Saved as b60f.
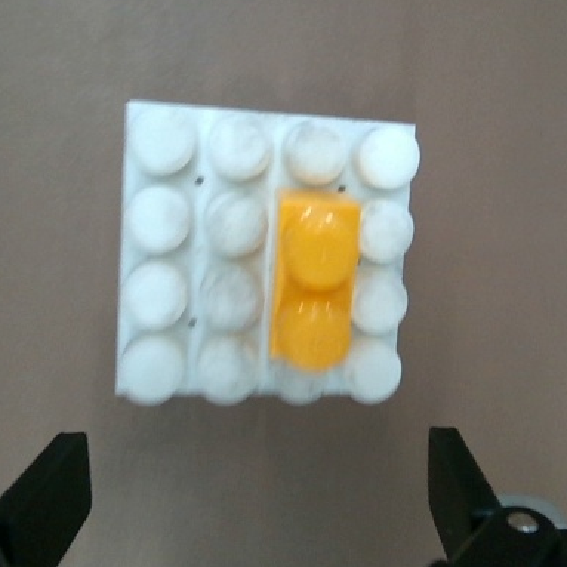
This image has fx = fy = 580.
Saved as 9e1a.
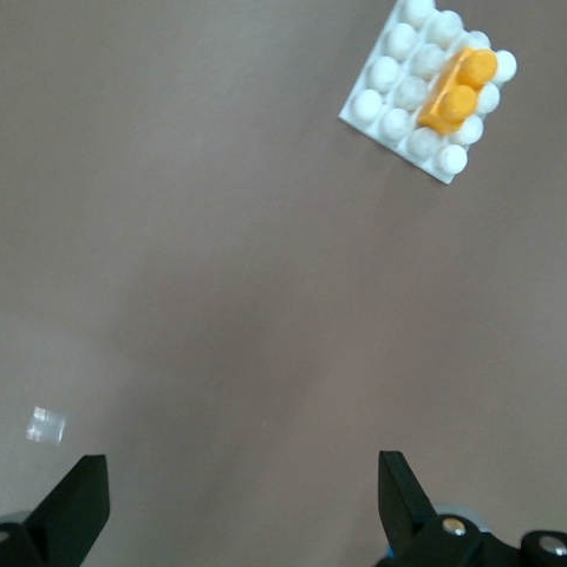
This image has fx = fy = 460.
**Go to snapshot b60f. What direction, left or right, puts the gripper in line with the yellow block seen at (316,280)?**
right

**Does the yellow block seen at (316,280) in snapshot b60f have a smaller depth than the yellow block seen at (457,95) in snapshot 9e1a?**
yes

